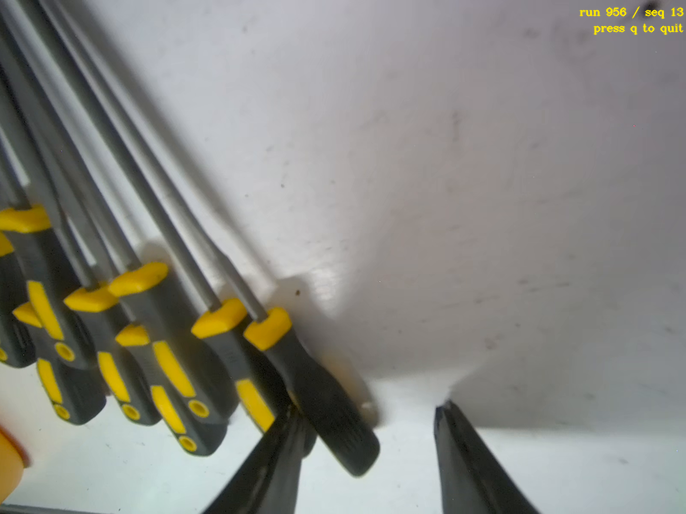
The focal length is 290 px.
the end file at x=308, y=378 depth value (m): 0.09
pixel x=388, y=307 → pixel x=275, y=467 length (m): 0.05
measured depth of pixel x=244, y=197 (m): 0.08
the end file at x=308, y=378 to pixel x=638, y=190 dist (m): 0.10
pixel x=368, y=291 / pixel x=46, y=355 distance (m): 0.14
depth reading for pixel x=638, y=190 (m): 0.05
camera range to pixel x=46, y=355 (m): 0.13
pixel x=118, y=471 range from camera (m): 0.19
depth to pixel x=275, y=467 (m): 0.07
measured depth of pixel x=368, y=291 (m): 0.08
